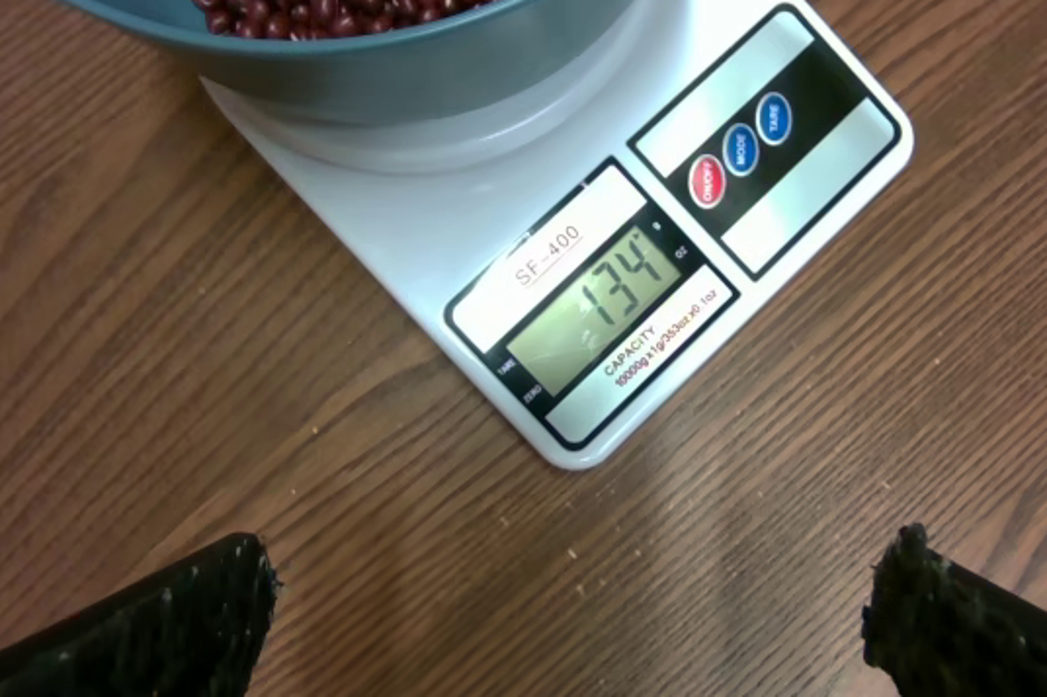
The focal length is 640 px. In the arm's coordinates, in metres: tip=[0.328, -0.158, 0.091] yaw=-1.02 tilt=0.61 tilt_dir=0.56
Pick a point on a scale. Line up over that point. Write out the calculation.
Scale: pixel (583, 221)
Where the gripper would land: (581, 509)
Gap right in the image ≈ 0.001 m
Gap up in the image ≈ 0.082 m
Image right, in the arm's axes = (cos(yaw), sin(yaw)) = (cos(-1.02), sin(-1.02)) = (0.523, -0.852)
Image up, in the arm's axes = (-sin(yaw), cos(yaw)) = (0.852, 0.523)
Move = gap right · image right + gap up · image up = 0.001 · (0.523, -0.852) + 0.082 · (0.852, 0.523) = (0.070, 0.042) m
Goal = tip + move = (0.328, -0.158) + (0.070, 0.042) = (0.398, -0.116) m
Length of the move = √(0.070² + 0.042²) = 0.082 m
Lined up before moving (within 0.02 m)? 0.082 ≥ 0.02, so no
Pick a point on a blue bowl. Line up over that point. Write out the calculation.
Blue bowl: pixel (434, 71)
Where the gripper would land: (581, 509)
Gap right in the image ≈ -0.028 m
Gap up in the image ≈ 0.089 m
Image right, in the arm's axes = (cos(yaw), sin(yaw)) = (cos(-1.02), sin(-1.02)) = (0.523, -0.852)
Image up, in the arm's axes = (-sin(yaw), cos(yaw)) = (0.852, 0.523)
Move = gap right · image right + gap up · image up = -0.028 · (0.523, -0.852) + 0.089 · (0.852, 0.523) = (0.061, 0.070) m
Goal = tip + move = (0.328, -0.158) + (0.061, 0.070) = (0.389, -0.088) m
Length of the move = √(0.061² + 0.070²) = 0.093 m
Lined up before moving (within 0.02 m)? 0.093 ≥ 0.02, so no
